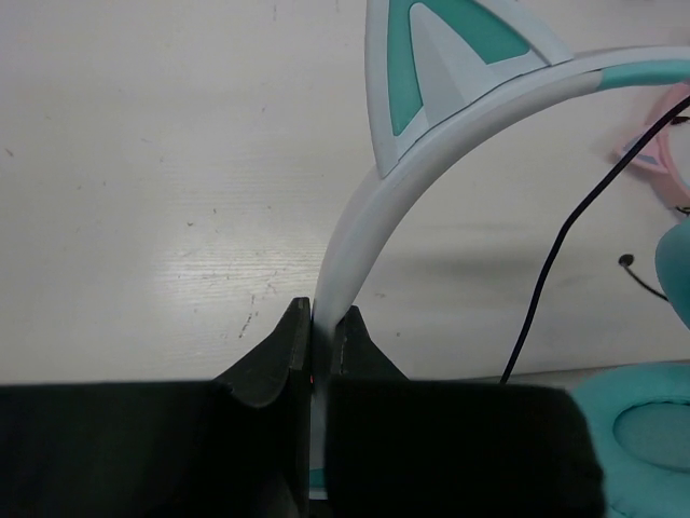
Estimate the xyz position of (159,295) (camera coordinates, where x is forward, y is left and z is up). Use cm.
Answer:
(38.6, 17.0, -2.9)

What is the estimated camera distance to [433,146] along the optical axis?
0.103 metres

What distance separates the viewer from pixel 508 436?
32mm

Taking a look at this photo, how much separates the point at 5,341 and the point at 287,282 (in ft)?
0.839

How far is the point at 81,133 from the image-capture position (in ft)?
1.301

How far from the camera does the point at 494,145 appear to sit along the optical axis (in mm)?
416

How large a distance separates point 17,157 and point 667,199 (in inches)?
24.61

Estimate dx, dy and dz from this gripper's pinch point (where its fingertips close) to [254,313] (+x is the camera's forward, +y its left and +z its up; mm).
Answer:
(240, 77, -30)

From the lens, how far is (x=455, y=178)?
41.1cm

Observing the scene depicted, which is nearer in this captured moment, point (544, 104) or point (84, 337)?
point (544, 104)

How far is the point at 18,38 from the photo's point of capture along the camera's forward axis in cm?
40.2

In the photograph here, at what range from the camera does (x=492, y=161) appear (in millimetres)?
414

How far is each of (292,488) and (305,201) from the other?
34.2 centimetres

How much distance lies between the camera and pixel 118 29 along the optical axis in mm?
409

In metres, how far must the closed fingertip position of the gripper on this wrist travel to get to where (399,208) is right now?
0.054

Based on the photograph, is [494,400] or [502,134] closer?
[494,400]

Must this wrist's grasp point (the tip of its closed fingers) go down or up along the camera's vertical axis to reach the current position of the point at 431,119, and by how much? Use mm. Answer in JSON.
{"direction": "up", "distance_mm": 51}

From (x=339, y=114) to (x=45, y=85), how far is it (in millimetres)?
281

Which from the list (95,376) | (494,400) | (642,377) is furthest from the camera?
(95,376)

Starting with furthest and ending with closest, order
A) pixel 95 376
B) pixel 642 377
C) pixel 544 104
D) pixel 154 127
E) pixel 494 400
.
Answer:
pixel 154 127, pixel 95 376, pixel 642 377, pixel 544 104, pixel 494 400

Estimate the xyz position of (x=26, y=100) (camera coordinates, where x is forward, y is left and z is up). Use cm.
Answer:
(39.7, 30.2, 15.3)

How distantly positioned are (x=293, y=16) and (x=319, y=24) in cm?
2.7

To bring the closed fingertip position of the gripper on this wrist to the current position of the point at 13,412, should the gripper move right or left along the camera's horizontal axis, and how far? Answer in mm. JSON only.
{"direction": "left", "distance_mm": 21}

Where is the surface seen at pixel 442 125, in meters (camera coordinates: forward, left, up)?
(0.102, -0.024, 0.033)

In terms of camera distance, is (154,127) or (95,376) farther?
(154,127)

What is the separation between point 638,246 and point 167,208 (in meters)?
0.456

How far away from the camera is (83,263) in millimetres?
385
